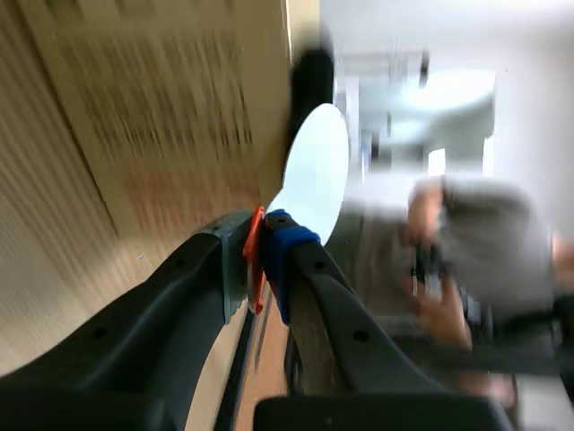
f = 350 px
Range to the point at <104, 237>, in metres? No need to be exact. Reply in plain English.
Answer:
From the viewpoint of this photo, the point at <104, 237> is 0.19 metres away.
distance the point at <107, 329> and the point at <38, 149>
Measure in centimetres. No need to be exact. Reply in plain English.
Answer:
The estimated distance from the point at <38, 149> to the point at <107, 329> is 12 centimetres.
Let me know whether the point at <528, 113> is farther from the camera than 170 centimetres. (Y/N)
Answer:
Y.
